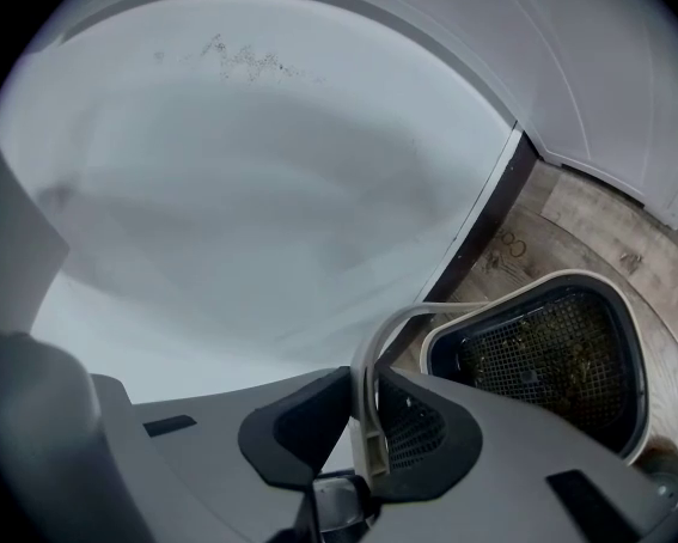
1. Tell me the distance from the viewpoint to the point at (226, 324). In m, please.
It's 0.311 meters away.
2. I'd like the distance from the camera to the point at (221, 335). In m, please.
Roughly 0.326 meters from the viewpoint.
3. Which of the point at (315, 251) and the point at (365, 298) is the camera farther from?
The point at (365, 298), by depth.
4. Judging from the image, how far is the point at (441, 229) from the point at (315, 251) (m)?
Approximately 0.212 meters.
